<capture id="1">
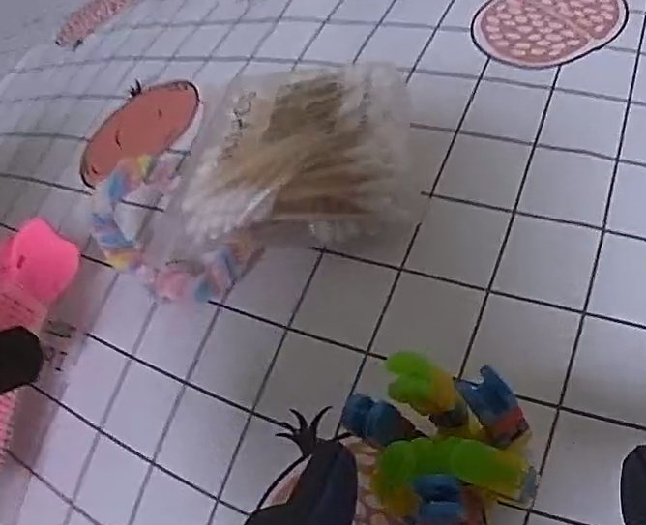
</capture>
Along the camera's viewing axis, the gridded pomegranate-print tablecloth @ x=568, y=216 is 17.2 centimeters out.
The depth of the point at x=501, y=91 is 20.8 centimeters.
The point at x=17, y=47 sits 42.2 centimeters from the camera.
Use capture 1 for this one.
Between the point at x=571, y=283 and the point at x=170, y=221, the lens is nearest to the point at x=571, y=283.
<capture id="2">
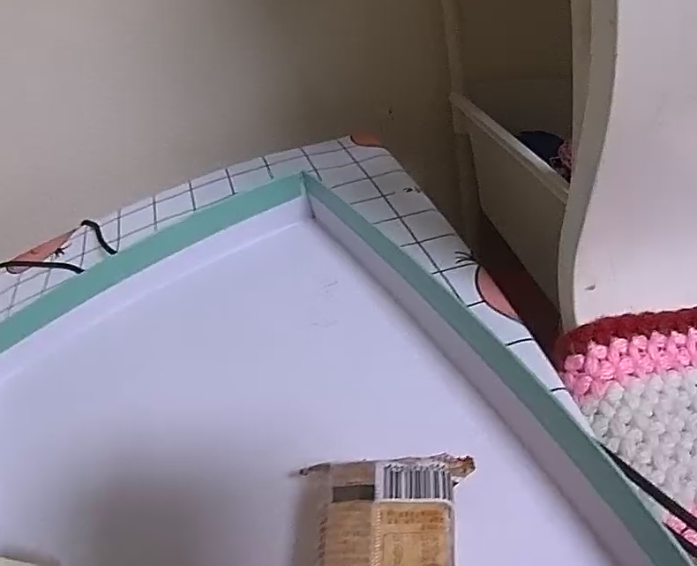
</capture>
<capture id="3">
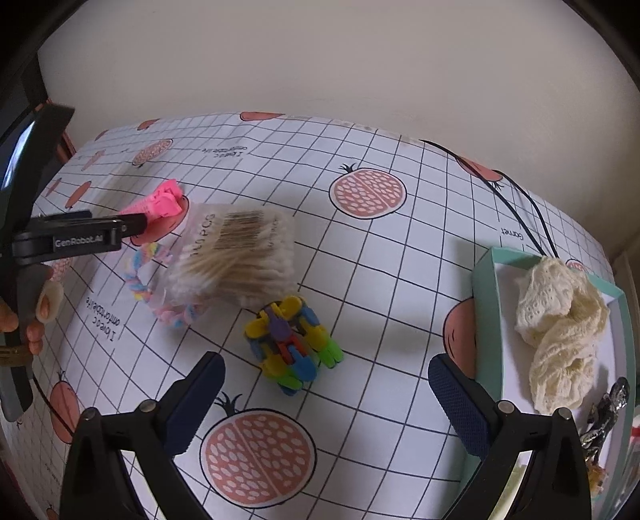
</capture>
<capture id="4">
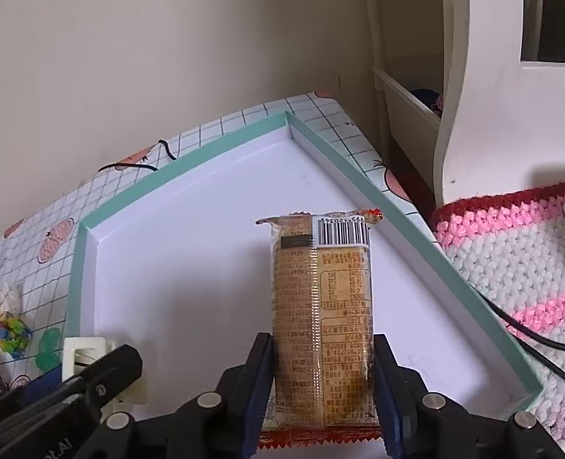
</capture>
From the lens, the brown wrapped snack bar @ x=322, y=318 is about 10.0 centimeters away.
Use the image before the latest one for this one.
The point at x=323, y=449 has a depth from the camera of 11.0 centimeters.
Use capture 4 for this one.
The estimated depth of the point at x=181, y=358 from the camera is 16.8 centimeters.
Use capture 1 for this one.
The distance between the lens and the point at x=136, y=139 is 27.4 centimeters.
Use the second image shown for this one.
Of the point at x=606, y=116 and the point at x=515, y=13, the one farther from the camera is the point at x=515, y=13.
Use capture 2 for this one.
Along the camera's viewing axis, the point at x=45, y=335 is 26.5 centimeters out.
